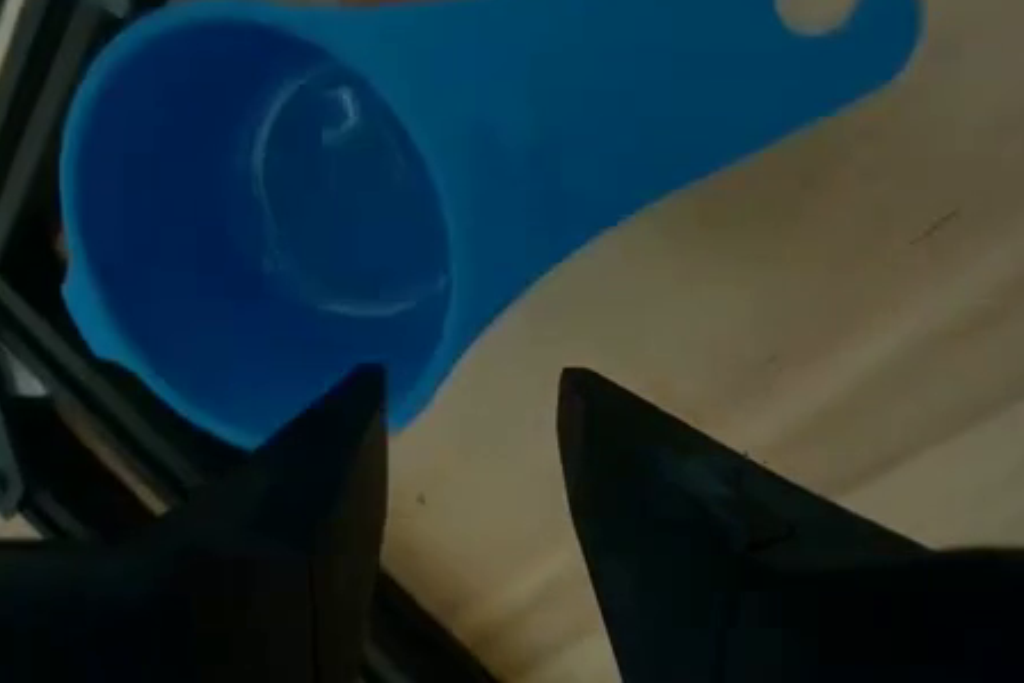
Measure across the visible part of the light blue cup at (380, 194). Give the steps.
Actual size ≈ 12.8 cm
Edge pixels: (71, 259), (863, 94)
Size in the image = √((863 - 71)² + (259 - 94)²) = 809 px
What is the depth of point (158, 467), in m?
0.200
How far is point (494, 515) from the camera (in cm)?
17.9
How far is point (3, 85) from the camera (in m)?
0.173
